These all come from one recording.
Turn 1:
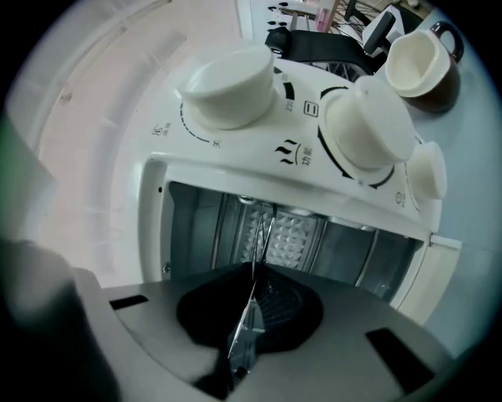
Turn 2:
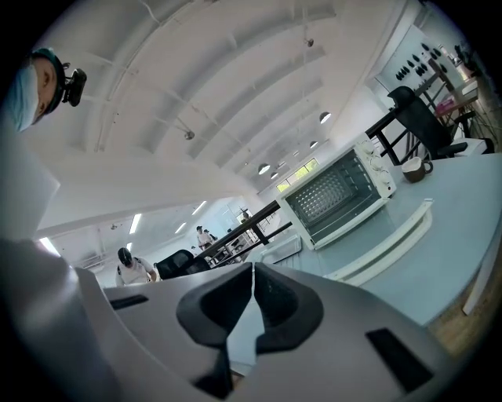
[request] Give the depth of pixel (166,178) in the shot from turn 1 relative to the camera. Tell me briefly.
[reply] Roughly 54 millimeters from the viewpoint.
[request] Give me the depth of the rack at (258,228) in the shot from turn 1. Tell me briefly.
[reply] Around 304 millimeters.
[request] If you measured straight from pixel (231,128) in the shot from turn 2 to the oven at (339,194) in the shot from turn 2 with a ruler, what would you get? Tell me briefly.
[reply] Approximately 3843 millimeters.
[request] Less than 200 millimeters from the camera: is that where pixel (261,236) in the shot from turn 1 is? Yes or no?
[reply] no
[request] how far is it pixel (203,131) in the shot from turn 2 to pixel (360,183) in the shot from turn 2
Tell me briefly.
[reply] The distance is about 3756 millimeters.
